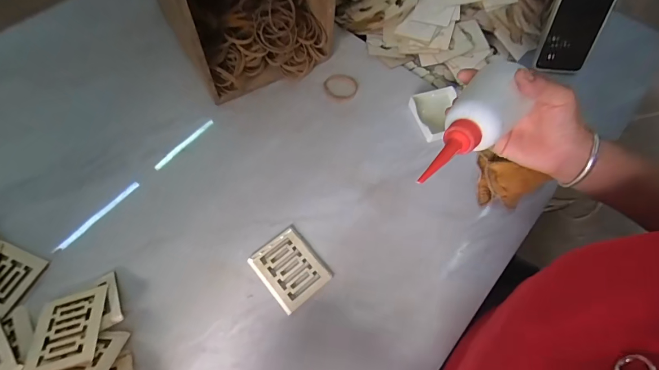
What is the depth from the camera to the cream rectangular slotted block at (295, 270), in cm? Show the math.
Opposite edges: (267, 242), (311, 296)
Physical size across the view ≈ 8.2 cm
Size in the image = sqrt((311 - 267)^2 + (296 - 242)^2) = 70 px
Focal length ≈ 350 px
Depth = focal length * physical size / size in the image = 350 * 8.2 / 70 = 41.0 cm
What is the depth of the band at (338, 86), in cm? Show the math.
Opposite edges: (323, 86), (358, 86)
Physical size across the view ≈ 5.5 cm
Size in the image = 358 - 323 = 35 px
Depth = focal length * physical size / size in the image = 350 * 5.5 / 35 = 55.0 cm
